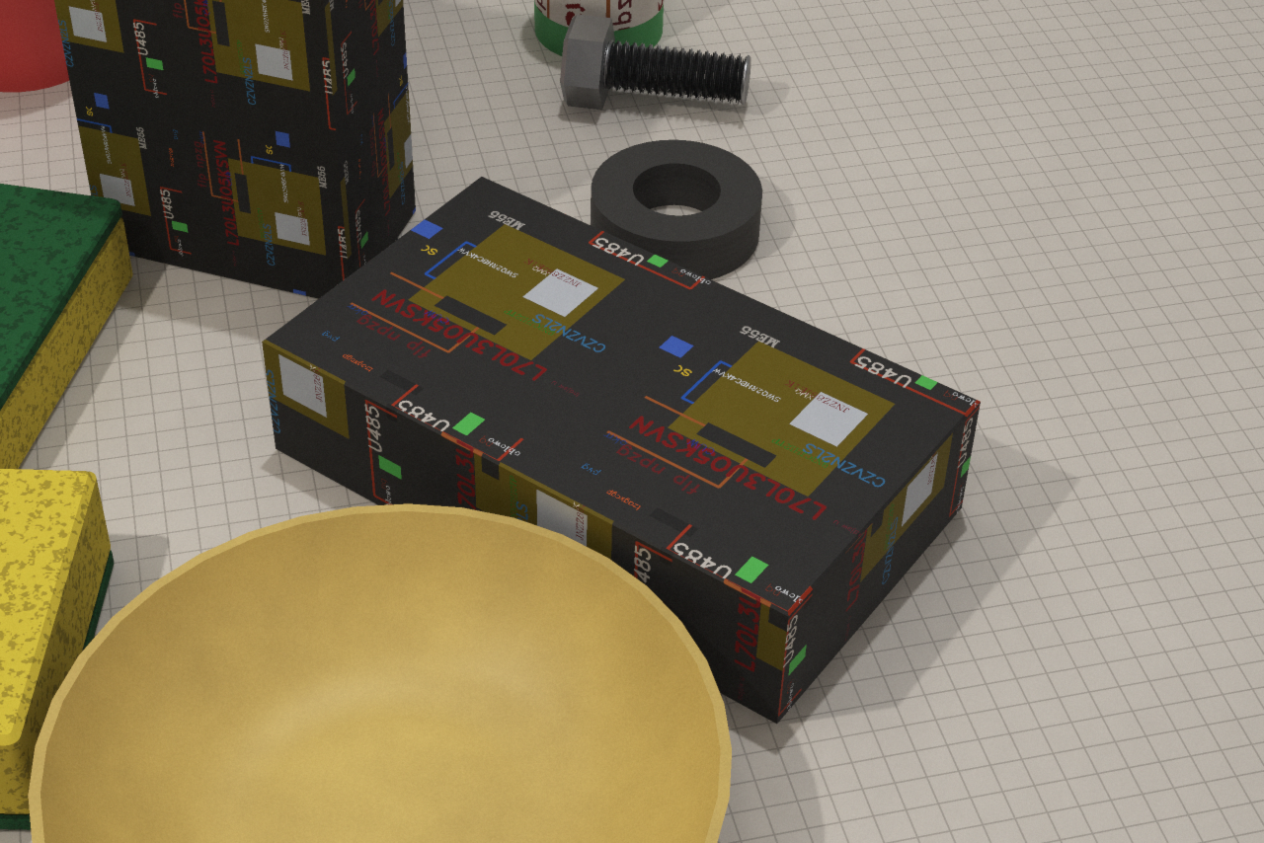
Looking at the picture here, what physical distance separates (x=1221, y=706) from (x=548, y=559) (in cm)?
20.0

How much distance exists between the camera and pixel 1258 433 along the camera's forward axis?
0.697 metres

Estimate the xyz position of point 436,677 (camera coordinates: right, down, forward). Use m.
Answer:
(-0.056, 0.074, 0.604)

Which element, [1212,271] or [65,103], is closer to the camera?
[1212,271]

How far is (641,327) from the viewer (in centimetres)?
65.7

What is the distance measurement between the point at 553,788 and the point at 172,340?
0.236m

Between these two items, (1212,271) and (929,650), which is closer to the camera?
(929,650)

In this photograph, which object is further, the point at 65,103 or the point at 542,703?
the point at 65,103

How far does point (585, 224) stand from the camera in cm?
69.6

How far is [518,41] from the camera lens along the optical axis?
0.865 metres

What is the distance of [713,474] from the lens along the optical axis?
0.609m

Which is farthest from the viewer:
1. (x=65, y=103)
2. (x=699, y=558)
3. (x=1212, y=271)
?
(x=65, y=103)

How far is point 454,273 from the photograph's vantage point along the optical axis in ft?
2.216

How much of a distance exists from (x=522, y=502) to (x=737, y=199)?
18.9 cm

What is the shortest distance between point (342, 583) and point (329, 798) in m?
0.066

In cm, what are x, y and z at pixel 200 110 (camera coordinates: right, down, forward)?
(-14.4, -10.4, 69.8)

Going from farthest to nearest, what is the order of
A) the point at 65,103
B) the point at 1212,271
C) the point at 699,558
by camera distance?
the point at 65,103 → the point at 1212,271 → the point at 699,558

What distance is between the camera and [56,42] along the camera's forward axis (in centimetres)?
81.9

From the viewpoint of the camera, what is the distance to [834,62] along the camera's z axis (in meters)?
0.859

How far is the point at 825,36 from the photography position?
874 millimetres

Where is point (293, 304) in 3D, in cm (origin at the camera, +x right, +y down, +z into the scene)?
(-11.9, -4.1, 73.6)

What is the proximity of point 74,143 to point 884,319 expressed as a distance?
319 millimetres

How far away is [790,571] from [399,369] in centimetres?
14.1
